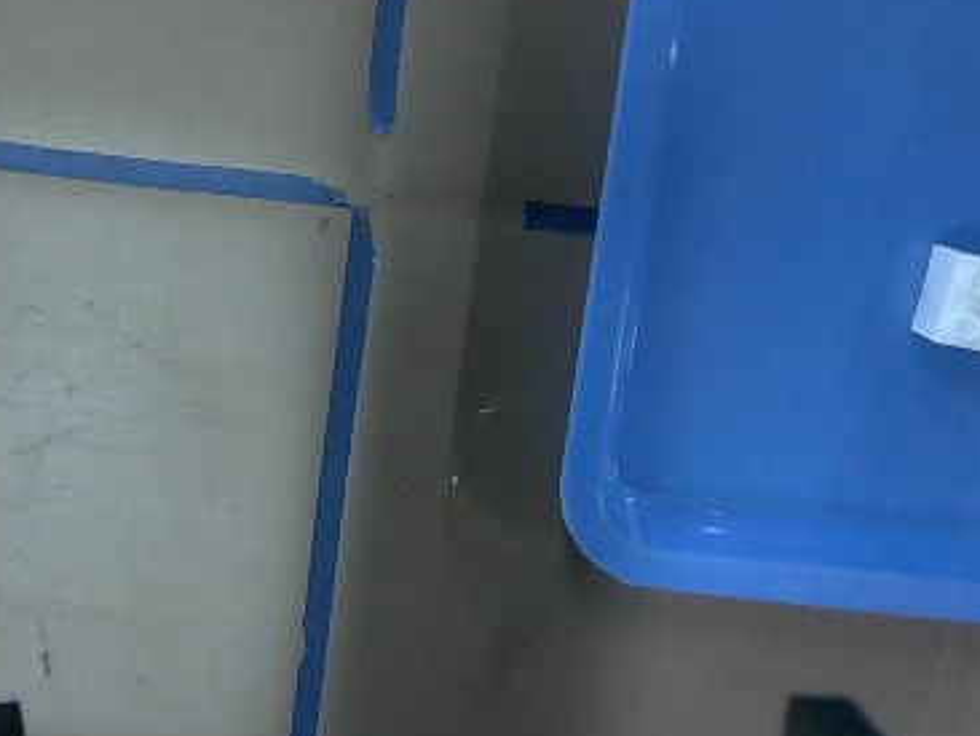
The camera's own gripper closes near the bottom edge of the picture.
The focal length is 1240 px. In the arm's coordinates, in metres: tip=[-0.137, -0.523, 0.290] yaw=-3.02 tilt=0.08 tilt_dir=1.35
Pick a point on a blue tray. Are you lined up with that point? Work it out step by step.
Blue tray: pixel (892, 49)
Where the gripper would land: (370, 280)
Offset right in the picture ~ 0.181 m
Offset up in the picture ~ 0.082 m
Picture right, in the arm's axes = (cos(yaw), sin(yaw)) = (cos(-3.02), sin(-3.02)) = (-0.993, -0.121)
Picture up, in the arm's axes = (-sin(yaw), cos(yaw)) = (0.121, -0.993)
Move = offset right * picture right + offset up * picture up = 0.181 * (-0.993, -0.121) + 0.082 * (0.121, -0.993) = (-0.170, -0.103) m
Target = tip + move = (-0.137, -0.523) + (-0.170, -0.103) = (-0.307, -0.626) m
Length of the move = sqrt((-0.170)**2 + (-0.103)**2) = 0.199 m
Lined up (within 0.02 m)? 0.199 >= 0.02, so no
